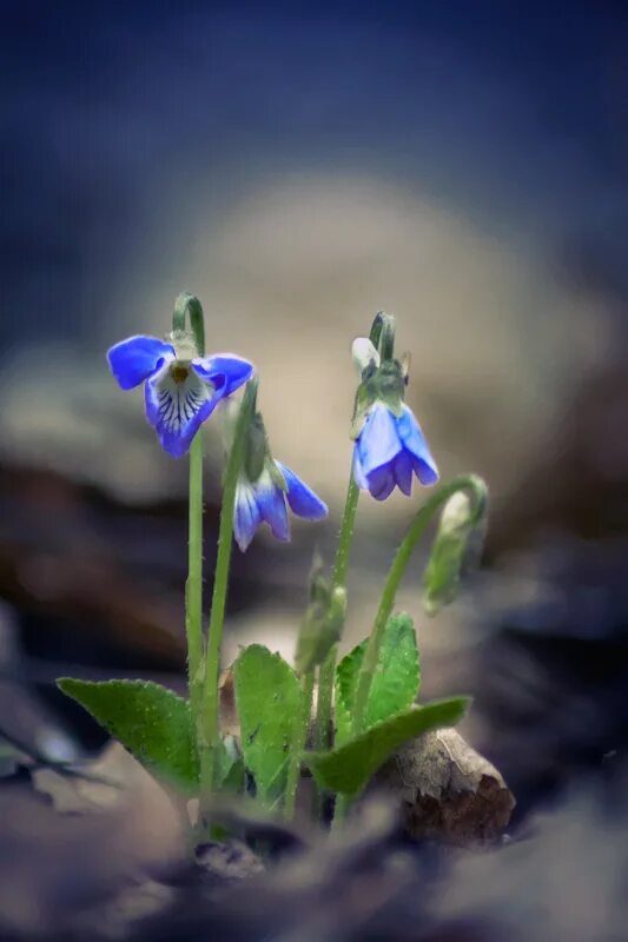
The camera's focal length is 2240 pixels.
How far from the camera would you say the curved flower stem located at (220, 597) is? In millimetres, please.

290 millimetres

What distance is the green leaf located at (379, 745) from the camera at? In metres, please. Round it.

0.28 metres

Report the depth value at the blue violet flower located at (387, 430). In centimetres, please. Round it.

29 centimetres

